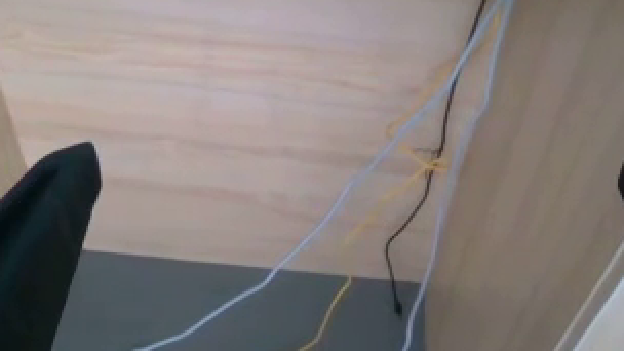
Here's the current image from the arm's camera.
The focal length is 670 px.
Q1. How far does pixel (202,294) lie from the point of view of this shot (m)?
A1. 1.289 m

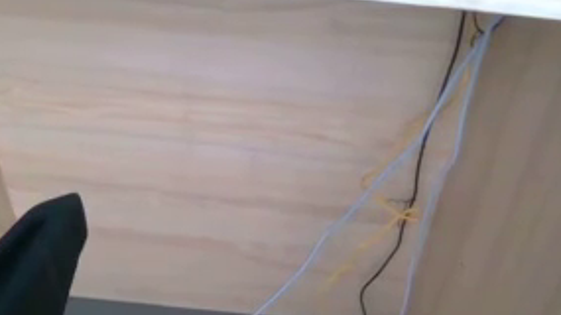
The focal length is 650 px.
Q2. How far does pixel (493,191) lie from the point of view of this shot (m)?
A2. 0.757 m

